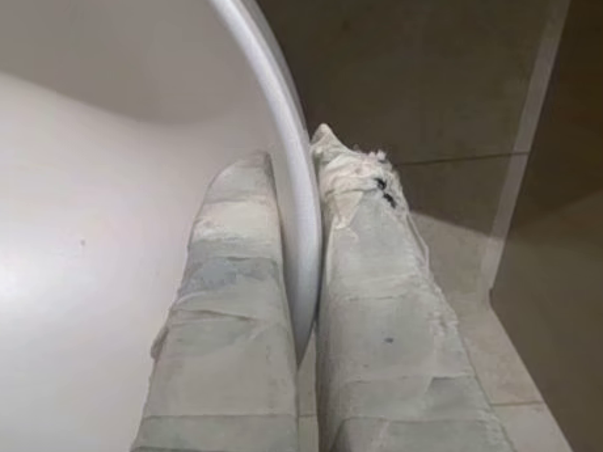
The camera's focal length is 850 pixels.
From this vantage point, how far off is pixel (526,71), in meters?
1.052m, roughly.
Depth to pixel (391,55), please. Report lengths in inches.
About 42.0in.
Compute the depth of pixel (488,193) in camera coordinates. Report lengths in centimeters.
Roughly 109.3cm from the viewpoint.
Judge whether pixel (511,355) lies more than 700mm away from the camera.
Yes
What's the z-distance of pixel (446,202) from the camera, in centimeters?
Maybe 110.3cm.
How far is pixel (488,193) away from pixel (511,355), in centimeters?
Estimated: 20.7cm.
